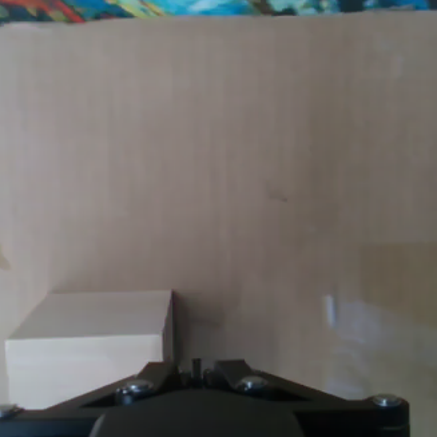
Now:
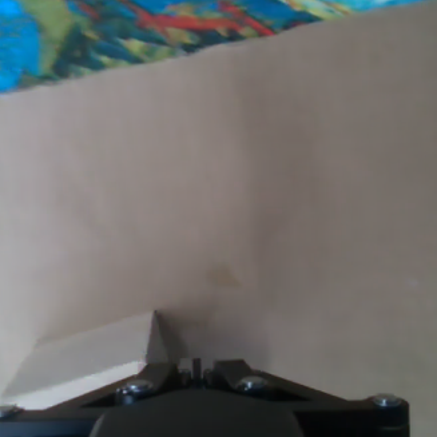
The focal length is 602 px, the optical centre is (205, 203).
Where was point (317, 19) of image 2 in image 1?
[129, 15]
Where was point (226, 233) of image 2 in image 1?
[7, 212]
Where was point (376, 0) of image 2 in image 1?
[191, 7]
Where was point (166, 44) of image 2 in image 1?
out of view
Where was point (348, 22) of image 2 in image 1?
[157, 23]
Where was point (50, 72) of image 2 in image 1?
out of view
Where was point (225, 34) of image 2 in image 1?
[34, 13]
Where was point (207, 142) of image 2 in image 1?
[0, 118]
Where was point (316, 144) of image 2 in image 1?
[108, 140]
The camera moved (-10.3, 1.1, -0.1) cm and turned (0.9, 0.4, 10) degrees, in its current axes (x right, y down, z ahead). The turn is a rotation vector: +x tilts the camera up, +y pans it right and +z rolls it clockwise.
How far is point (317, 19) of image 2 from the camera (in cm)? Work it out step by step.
Match in image 1: (129, 15)
Lens distortion: small
Without the rotation = (129, 15) rotated by (-0.9, -0.4, -10) degrees = (95, 41)
Disparity in x = 95 - 317 = -222 px
Pixels from centre = 95 - 205 = -110 px
Depth = (focal length * move right - pixels from centre * move ahead) / disparity = (602 * (-10.3) - (-110) * (-0.1)) / (-222) = (-6200.6 - 11) / (-222) = -6211.6 / (-222) = 28.0 cm
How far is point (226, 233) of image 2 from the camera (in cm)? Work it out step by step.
Match in image 1: (7, 212)
Lens distortion: small
Without the rotation = (7, 212) rotated by (-0.9, -0.4, -10) degrees = (8, 256)
Disparity in x = 8 - 226 = -218 px
Pixels from centre = 8 - 205 = -197 px
Depth = (focal length * move right - pixels from centre * move ahead) / disparity = (602 * (-10.3) - (-197) * (-0.1)) / (-218) = (-6200.6 - 19.7) / (-218) = -6220.3 / (-218) = 28.5 cm
